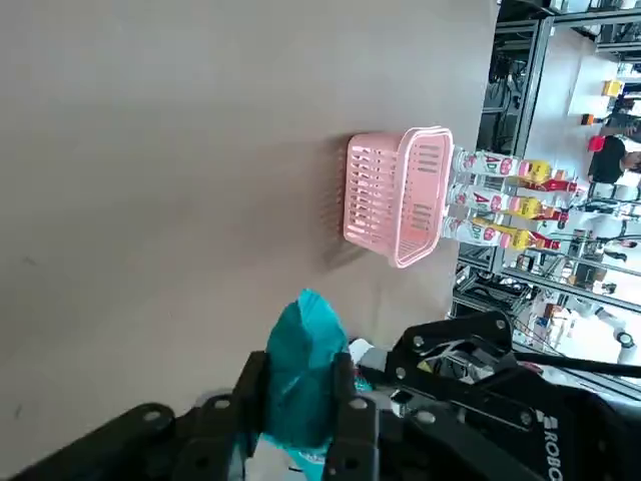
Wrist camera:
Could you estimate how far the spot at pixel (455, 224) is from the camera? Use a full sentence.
The estimated depth of the spot at pixel (455, 224) from the camera is 120.9 centimeters.
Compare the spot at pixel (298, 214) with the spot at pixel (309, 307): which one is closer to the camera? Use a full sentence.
The spot at pixel (298, 214) and the spot at pixel (309, 307) differ in depth, and the closer of them is the spot at pixel (309, 307).
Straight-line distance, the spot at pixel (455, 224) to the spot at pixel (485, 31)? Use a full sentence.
The segment joining the spot at pixel (455, 224) and the spot at pixel (485, 31) has a length of 58.4 centimeters.
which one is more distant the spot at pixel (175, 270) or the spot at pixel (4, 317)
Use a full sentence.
As for the spot at pixel (175, 270) and the spot at pixel (4, 317), the farther away is the spot at pixel (175, 270).
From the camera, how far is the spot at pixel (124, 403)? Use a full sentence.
Seen from the camera, the spot at pixel (124, 403) lies at a depth of 55.9 centimeters.
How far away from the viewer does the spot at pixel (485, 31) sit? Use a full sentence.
The distance from the camera to the spot at pixel (485, 31) is 115.3 centimeters.
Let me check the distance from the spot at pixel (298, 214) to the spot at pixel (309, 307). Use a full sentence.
A straight line from the spot at pixel (298, 214) to the spot at pixel (309, 307) would be 58.8 centimeters long.
